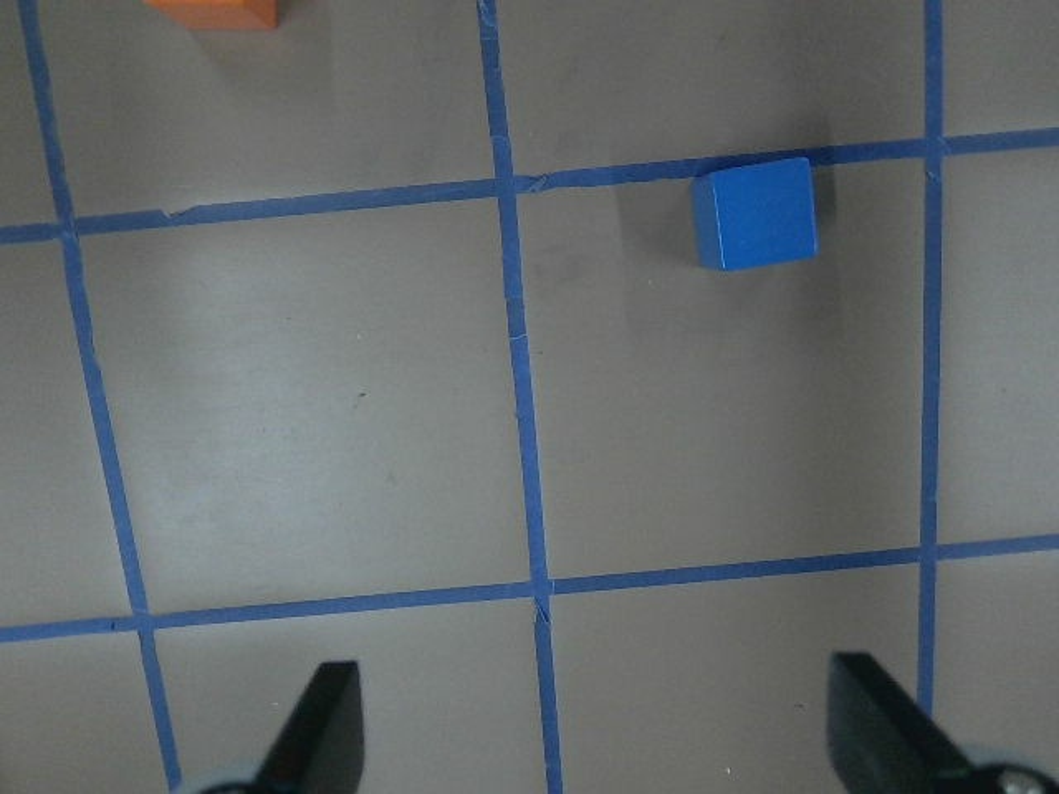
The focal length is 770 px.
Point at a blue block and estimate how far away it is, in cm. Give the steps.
Position in the image: (755, 215)
Edges: (696, 224), (812, 207)
Span in pixels = sqrt((812 - 696)^2 + (224 - 207)^2) = 117 px
True span: about 5.9 cm
Distance from the camera = focal length * true span / span in pixels = 770 * 5.9 / 117 = 38.8 cm
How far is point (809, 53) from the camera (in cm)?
41.4
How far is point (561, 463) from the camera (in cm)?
45.7
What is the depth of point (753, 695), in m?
0.488
